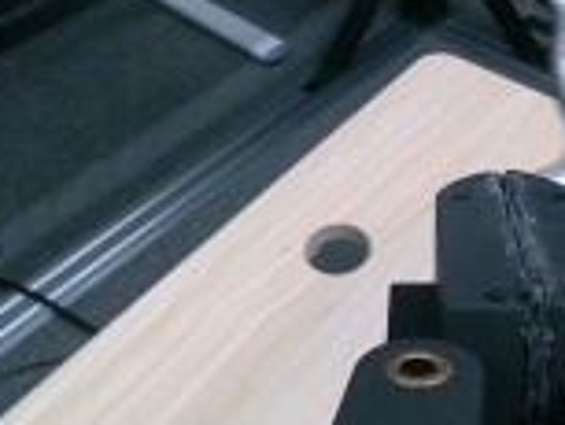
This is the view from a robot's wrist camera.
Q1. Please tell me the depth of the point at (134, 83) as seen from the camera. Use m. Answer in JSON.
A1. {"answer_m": 1.86}

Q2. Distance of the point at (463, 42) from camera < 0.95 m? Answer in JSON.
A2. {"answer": false}

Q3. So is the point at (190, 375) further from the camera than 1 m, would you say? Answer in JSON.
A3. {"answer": false}

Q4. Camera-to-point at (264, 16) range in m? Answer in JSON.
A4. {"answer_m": 1.99}

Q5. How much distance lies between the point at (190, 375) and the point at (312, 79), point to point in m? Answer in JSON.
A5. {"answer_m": 1.28}

